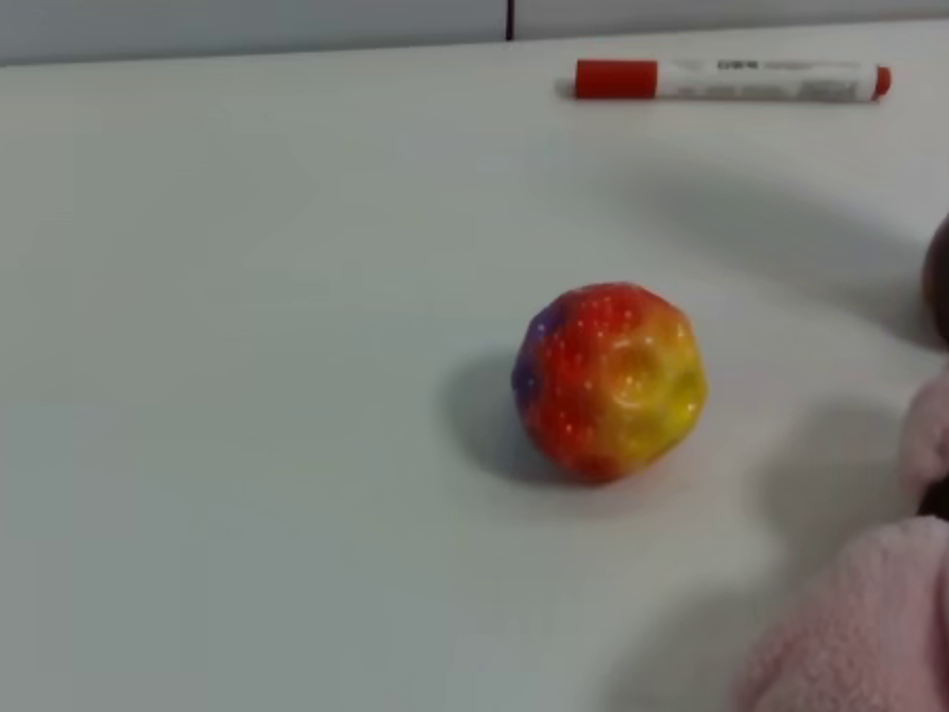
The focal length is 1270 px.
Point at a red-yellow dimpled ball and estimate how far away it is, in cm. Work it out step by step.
Position in the image: (609, 383)
Opposite edges: (578, 290), (639, 472)
Apparent size = sqrt((639 - 578)^2 + (472 - 290)^2) = 192 px
Real size: about 6.7 cm
Depth = focal length * real size / apparent size = 1270 * 6.7 / 192 = 44.3 cm
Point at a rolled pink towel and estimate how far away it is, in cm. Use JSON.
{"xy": [878, 681], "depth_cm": 34.5}
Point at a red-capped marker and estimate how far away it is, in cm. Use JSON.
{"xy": [731, 80], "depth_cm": 61.3}
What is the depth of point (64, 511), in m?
0.470
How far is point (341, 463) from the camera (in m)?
0.479
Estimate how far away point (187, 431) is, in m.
0.494
